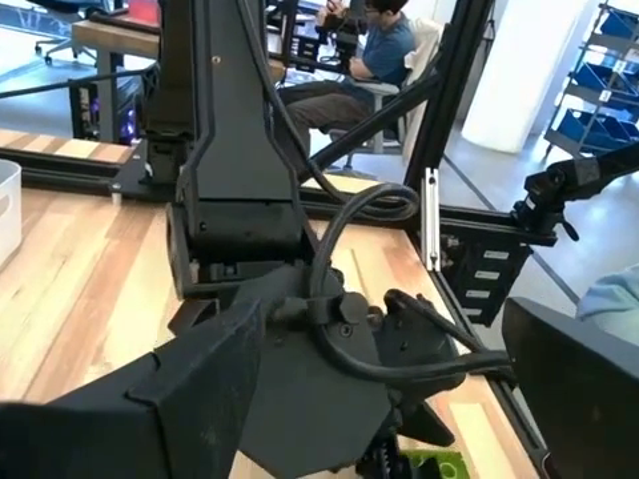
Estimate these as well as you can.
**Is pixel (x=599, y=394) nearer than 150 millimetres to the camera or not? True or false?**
true

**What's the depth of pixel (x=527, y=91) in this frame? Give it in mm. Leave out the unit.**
3872

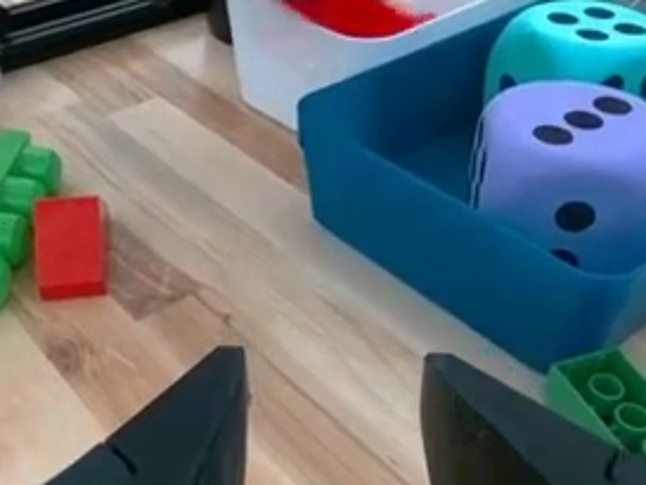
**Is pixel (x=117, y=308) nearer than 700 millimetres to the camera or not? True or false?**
true

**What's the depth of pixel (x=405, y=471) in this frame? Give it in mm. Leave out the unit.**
302

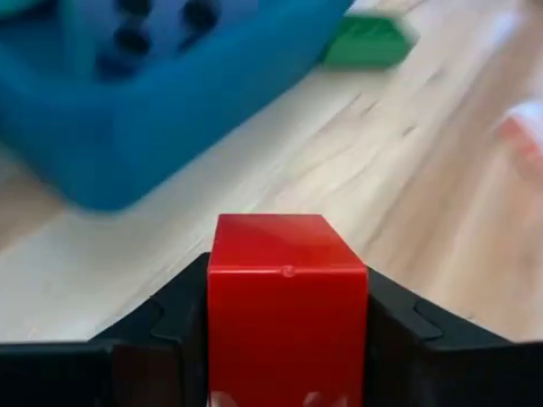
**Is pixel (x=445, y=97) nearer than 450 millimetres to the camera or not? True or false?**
true

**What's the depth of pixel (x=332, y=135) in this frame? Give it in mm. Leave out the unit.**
200

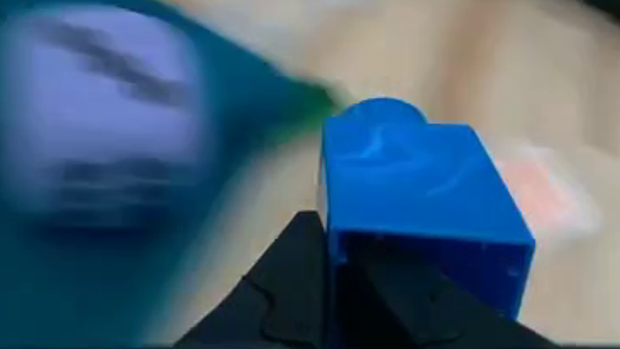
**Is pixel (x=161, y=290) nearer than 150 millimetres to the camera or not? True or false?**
false

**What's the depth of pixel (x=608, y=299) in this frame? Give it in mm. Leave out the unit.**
375

